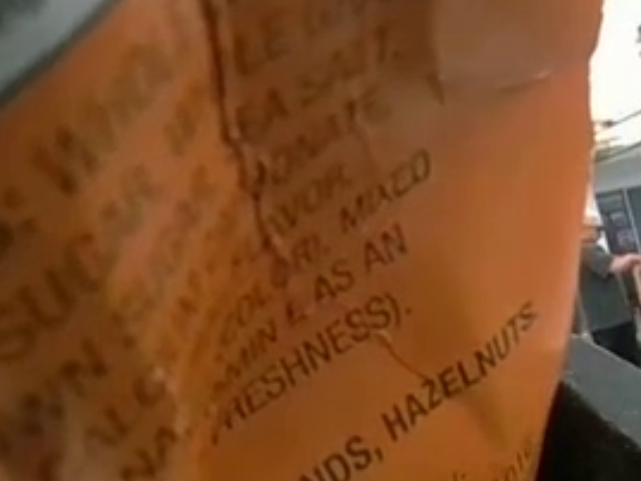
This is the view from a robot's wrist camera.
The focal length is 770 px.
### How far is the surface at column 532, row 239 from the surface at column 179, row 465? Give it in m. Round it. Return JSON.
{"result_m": 0.04}

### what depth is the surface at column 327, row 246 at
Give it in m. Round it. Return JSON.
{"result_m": 0.06}

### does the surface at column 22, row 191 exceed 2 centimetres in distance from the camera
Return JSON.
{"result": true}

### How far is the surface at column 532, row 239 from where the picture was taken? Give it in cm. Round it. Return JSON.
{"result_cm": 7}

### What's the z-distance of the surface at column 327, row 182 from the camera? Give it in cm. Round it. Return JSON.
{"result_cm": 6}

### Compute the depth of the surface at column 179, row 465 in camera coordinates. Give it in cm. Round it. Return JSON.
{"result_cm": 6}

